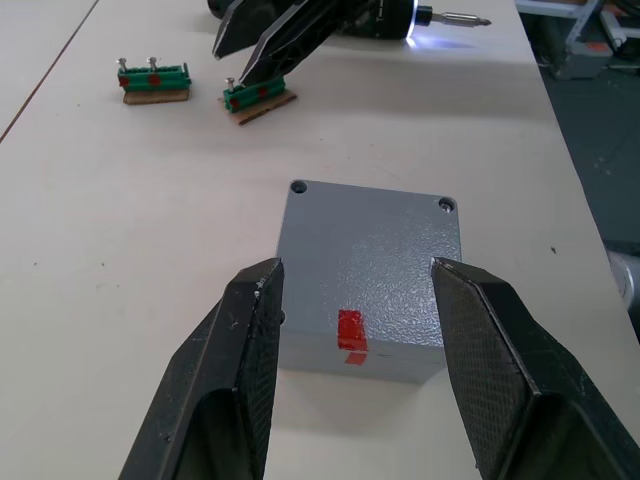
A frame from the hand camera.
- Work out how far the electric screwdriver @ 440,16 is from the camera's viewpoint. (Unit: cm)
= 33.3
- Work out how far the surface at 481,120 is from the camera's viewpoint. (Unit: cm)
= 29.1
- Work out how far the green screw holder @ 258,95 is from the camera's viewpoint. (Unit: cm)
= 27.4
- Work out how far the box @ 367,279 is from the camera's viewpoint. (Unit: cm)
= 15.3
